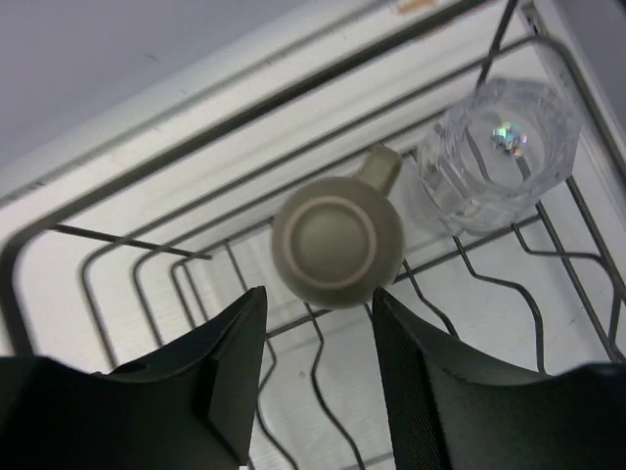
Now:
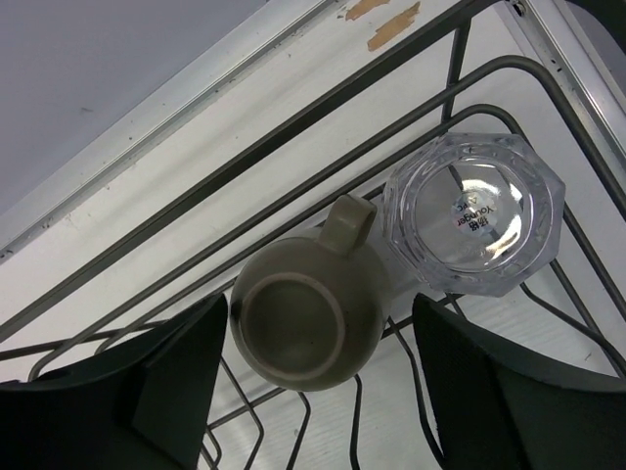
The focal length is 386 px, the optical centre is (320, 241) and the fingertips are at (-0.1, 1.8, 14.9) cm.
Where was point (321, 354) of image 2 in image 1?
[355, 266]
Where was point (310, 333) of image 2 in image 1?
[346, 248]
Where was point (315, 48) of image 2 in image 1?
[368, 34]
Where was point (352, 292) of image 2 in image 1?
[383, 219]
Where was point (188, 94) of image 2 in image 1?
[242, 62]
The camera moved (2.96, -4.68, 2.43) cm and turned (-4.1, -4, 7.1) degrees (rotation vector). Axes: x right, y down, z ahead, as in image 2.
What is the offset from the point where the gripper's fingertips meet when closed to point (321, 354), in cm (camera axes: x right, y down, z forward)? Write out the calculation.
Match in image 1: (355, 266)
Lens distortion: small
With the camera's turn undone = (355, 266) rotated by (4.1, 4, -7.1) degrees = (383, 232)
Parallax in y = 232 − 354 = -122 px
Pixels from centre = 232 − 241 = -9 px
Depth = (focal length × move down − pixels from centre × move ahead) ÷ parallax = (386 × (-4.68) − (-9) × 2.43) ÷ (-122) = (-1806.48 − (-21.87)) ÷ (-122) = -1784.61 ÷ (-122) = 14.6 cm
Right of the camera = (x − centre x) × depth ÷ focal length = (321 − 320) × 14.6 ÷ 386 = 0.0 cm
Down from the camera = (y − centre y) × depth ÷ focal length = (354 − 241) × 14.6 ÷ 386 = 4.3 cm
Offset = (right, down, depth) − fingertips = (0.0, 4.3, 14.6) − (-0.1, 1.8, 14.9) = (0.1, 2.5, -0.3) cm
Between the fingers? maybe
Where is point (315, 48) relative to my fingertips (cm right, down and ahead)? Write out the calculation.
Match in image 1: (368, 34)
Lens distortion: small
With the camera's turn undone = (368, 34) rotated by (4.1, 4, -7.1) degrees = (369, -12)
Parallax in y = -12 − 48 = -60 px
Pixels from centre = -12 − 241 = -253 px
Depth = (focal length × move down − pixels from centre × move ahead) ÷ parallax = (386 × (-4.68) − (-253) × 2.43) ÷ (-60) = (-1806.48 − (-614.79)) ÷ (-60) = -1191.69 ÷ (-60) = 19.9 cm
Right of the camera = (x − centre x) × depth ÷ focal length = (315 − 320) × 19.9 ÷ 386 = -0.3 cm
Down from the camera = (y − centre y) × depth ÷ focal length = (48 − 241) × 19.9 ÷ 386 = -9.9 cm
Offset = (right, down, depth) − fingertips = (-0.3, -9.9, 19.9) − (-0.1, 1.8, 14.9) = (-0.2, -11.7, 5.0) cm
Between the fingers? no
